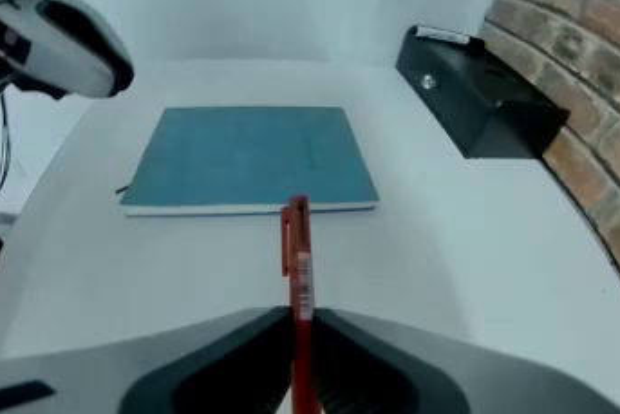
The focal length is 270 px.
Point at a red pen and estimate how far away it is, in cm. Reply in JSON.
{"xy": [297, 216], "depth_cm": 14.3}
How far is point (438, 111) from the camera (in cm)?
34.4
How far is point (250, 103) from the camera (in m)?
0.333
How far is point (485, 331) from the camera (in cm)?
16.2
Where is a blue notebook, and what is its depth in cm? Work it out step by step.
Pixel: (221, 158)
Edges: (140, 160), (362, 160)
Size in the image = 362 - 140 = 222 px
Actual size ~ 21.2 cm
Distance from the camera = focal length * actual size / size in the image = 270 * 21.2 / 222 = 25.8 cm
